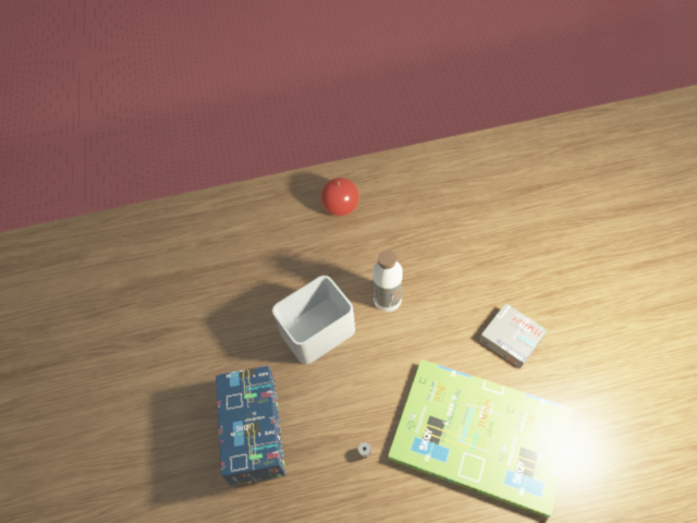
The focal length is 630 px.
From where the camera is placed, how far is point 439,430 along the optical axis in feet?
3.262

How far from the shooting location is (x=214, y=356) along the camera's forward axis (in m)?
1.103

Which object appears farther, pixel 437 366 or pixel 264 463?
pixel 437 366

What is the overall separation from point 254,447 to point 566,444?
1.593 feet

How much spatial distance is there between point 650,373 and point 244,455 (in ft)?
2.200

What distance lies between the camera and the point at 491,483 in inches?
37.33

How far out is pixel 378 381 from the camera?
3.485 ft

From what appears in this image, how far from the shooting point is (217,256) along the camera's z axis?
121.5 centimetres

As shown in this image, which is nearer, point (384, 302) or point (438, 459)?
point (438, 459)

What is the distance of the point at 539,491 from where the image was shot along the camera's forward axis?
3.077 ft

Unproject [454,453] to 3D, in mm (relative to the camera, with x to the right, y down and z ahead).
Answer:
(164, 296, 974)

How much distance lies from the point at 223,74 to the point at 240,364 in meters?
1.975

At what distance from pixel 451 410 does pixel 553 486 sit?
0.185 metres

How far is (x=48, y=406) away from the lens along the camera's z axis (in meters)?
1.071

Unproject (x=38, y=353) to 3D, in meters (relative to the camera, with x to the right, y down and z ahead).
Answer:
(-0.552, 0.164, 1.126)

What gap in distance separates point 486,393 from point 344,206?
43.2 cm

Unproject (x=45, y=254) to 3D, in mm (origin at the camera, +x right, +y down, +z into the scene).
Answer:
(-595, -14, 1240)

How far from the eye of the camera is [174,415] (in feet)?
3.447

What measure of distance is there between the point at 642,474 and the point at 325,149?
1799mm

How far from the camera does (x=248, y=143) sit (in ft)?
8.326
